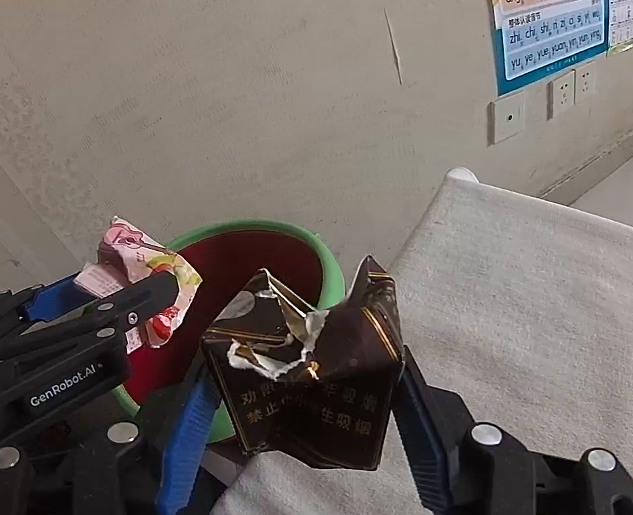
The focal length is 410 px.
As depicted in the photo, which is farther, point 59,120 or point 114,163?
point 114,163

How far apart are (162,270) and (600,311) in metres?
0.33

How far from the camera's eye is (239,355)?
0.316 feet

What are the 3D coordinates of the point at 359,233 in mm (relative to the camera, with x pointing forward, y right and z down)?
(688, 72, -41)

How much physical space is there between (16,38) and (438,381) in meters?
0.53

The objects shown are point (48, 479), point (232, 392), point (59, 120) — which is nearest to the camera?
point (48, 479)

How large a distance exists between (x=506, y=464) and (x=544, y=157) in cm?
89.0

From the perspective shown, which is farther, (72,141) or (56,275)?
(56,275)

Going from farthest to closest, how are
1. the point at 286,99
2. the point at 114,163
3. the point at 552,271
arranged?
the point at 286,99 > the point at 114,163 > the point at 552,271

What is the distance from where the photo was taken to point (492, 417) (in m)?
0.26

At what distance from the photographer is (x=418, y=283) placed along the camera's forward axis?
357 millimetres

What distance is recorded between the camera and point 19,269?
46.7 cm

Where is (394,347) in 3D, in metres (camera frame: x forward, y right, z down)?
(0.096, 0.019, 0.022)

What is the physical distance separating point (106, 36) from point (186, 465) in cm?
44.4

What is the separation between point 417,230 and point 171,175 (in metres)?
0.31

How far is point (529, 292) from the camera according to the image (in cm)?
31.7

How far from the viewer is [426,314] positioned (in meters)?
0.33

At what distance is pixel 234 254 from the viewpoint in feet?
1.53

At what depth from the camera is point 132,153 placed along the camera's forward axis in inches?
17.80

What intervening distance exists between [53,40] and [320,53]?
1.054 feet

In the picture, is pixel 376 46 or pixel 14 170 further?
pixel 376 46

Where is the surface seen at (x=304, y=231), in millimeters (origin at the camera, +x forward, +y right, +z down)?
(400, -11, -25)

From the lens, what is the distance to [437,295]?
1.123 feet
